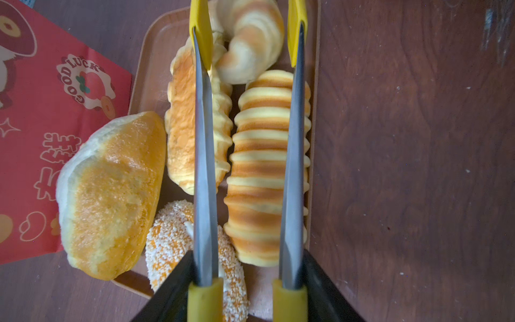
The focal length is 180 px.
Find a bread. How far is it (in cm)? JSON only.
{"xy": [110, 179], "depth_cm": 13.1}
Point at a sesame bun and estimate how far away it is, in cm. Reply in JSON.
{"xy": [169, 237], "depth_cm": 13.2}
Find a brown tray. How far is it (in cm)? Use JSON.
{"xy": [167, 34], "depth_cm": 24.2}
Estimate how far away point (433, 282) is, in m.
0.12
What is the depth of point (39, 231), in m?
0.16
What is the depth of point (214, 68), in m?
0.15
